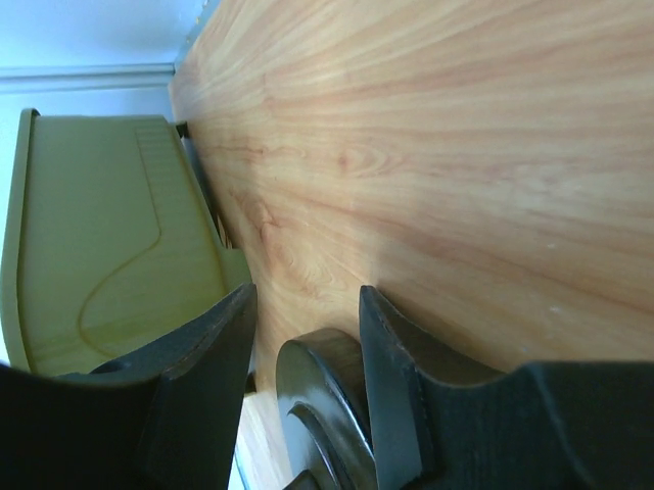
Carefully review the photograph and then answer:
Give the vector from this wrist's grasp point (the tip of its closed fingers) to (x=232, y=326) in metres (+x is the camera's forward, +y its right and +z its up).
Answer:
(-0.040, -0.019, -0.003)

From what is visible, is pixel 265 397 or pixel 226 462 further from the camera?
pixel 265 397

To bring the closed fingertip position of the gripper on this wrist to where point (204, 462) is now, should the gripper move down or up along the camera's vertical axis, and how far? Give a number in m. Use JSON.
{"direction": "down", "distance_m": 0.028}

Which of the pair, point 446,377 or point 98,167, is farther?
point 98,167

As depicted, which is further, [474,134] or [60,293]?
[60,293]

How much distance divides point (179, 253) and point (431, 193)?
26.2 cm

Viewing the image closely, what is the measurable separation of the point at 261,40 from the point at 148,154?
26.0 centimetres

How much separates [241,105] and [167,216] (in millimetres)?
139

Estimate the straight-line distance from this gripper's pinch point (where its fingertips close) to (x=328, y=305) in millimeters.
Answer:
48

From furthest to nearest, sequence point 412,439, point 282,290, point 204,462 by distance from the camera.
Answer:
point 282,290 → point 204,462 → point 412,439

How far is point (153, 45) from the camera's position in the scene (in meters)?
0.502

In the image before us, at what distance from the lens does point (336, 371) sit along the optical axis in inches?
6.01

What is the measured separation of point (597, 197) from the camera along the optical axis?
6.9cm

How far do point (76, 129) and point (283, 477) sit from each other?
0.425 metres

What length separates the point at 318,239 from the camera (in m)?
0.188

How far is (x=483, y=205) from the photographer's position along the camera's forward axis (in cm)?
9.2

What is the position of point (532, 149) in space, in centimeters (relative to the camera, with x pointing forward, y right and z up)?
(7.8, 4.1, 1.8)

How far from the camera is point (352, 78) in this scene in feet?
0.434

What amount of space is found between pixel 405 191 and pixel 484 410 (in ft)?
0.271

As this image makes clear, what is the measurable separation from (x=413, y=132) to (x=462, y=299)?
4.7 centimetres

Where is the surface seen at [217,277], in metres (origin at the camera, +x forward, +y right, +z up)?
(0.331, -0.089, -0.029)

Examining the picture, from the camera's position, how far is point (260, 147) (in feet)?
0.791

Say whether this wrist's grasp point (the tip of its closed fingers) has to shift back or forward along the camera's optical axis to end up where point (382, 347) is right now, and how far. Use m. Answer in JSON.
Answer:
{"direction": "back", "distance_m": 0.057}

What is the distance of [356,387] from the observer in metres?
0.145

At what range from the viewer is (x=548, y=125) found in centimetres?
7.4

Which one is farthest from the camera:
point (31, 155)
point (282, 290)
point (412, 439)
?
point (31, 155)

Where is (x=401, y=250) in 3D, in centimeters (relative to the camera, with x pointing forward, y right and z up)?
(12.7, 2.5, -0.3)
